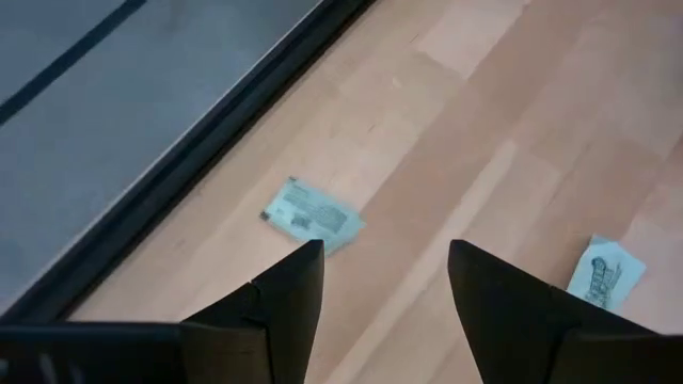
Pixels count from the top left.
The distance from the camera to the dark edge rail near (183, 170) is 21.6 cm.
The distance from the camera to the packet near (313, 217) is 22.0 cm.
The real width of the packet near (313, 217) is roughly 3.5 cm.
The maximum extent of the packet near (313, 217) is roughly 5.9 cm.
